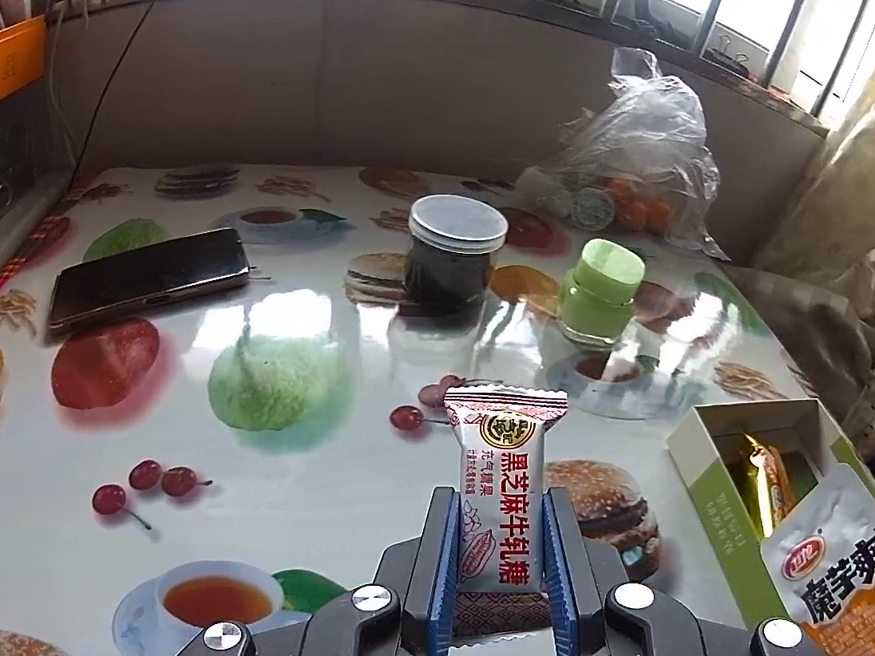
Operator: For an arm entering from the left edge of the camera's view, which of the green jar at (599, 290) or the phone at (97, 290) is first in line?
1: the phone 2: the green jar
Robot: 1: the phone
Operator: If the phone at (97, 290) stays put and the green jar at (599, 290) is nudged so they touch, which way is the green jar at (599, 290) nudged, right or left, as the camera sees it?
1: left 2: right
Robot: 1: left
